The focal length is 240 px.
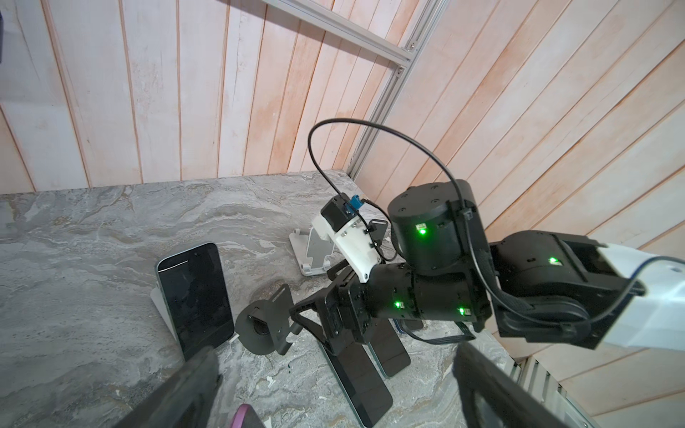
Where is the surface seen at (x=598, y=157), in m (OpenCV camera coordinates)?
(0.530, -0.119, 0.483)

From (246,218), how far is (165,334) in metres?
0.26

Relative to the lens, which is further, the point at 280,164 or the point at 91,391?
the point at 280,164

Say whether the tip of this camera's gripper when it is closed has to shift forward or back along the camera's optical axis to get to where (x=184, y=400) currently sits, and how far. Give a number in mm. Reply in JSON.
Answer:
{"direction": "back", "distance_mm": 21}

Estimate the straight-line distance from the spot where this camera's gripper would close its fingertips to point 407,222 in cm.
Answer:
12.8

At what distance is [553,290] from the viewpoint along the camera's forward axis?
0.585 ft

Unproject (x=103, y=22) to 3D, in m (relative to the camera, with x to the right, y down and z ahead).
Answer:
(-0.321, -0.258, 0.332)

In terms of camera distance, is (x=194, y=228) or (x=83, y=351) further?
(x=194, y=228)

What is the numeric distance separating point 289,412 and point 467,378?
0.34m

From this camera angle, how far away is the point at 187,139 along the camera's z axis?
0.50 m

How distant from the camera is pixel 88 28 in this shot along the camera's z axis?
1.077ft

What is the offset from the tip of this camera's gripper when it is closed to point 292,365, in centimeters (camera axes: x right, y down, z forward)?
(-6.8, 16.2, 28.5)

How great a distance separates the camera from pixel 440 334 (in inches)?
21.34

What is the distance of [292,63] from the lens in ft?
1.75

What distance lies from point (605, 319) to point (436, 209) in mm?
140

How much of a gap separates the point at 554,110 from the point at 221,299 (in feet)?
2.40

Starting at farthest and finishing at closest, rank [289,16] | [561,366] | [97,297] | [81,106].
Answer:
[561,366] → [289,16] → [81,106] → [97,297]

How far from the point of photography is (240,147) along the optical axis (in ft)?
1.92

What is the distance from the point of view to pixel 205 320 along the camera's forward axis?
324 mm

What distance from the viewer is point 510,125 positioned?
57.2 cm

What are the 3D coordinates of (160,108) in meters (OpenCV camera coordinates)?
(-0.317, -0.191, 0.435)

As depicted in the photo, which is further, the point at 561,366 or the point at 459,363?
the point at 561,366

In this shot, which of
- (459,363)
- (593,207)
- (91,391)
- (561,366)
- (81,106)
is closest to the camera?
(459,363)

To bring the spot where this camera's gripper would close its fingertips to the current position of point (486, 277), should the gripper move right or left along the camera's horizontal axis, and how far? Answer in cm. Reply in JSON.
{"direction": "right", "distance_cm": 12.6}

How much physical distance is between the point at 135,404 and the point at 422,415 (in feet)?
1.37

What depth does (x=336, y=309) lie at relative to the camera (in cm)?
25.6

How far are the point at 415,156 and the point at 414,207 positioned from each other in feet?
1.99
